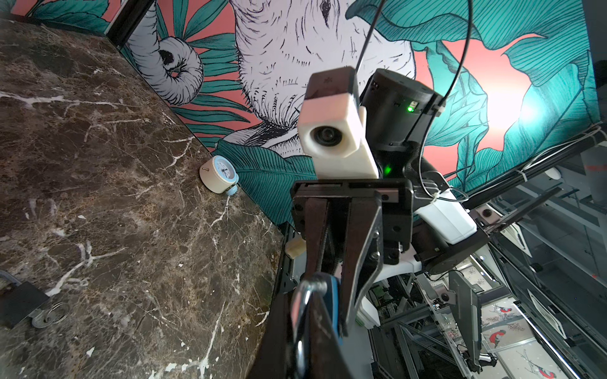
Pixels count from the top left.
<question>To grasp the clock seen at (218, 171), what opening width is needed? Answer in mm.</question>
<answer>103 millimeters</answer>
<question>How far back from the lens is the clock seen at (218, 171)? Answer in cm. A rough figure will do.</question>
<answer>Its depth is about 54 centimeters.</answer>
